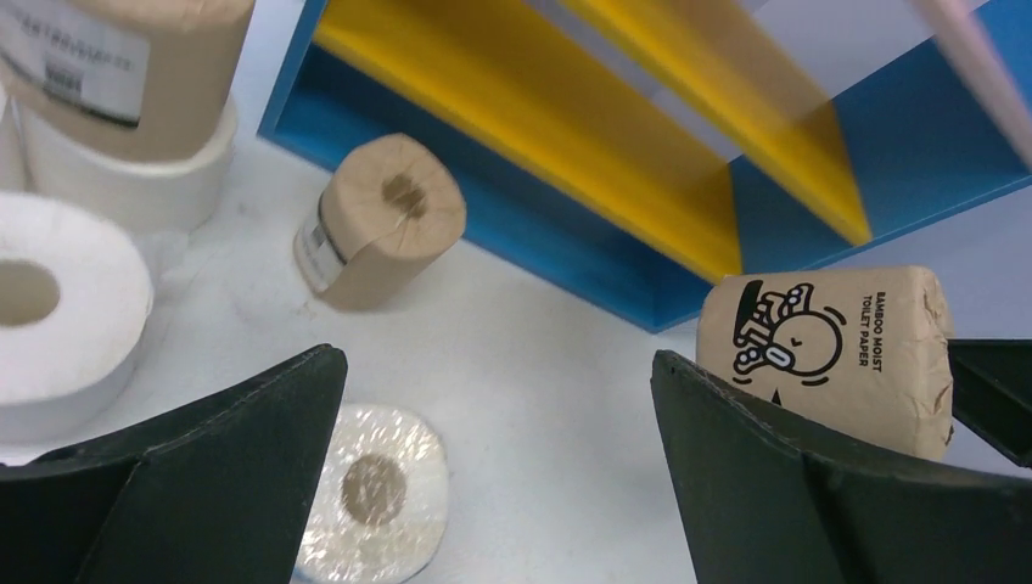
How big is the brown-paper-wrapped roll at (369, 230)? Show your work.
Real span ≈ 14.7 cm
Edge pixels: (312, 288), (438, 162)
Apparent span = sqrt((438 - 312)^2 + (288 - 162)^2) = 178 px
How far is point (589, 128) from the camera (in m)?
0.518
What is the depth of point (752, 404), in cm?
10.1
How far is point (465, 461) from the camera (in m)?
0.471
